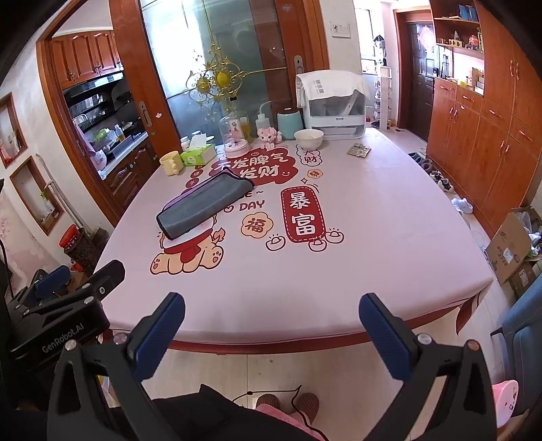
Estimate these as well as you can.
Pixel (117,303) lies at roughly 0.41 m from the camera.
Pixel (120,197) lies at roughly 1.40 m from the camera.
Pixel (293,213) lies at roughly 0.52 m from the camera.
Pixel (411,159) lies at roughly 0.63 m from the camera.
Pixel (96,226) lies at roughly 1.32 m from the camera.
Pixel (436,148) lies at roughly 1.60 m from the camera.
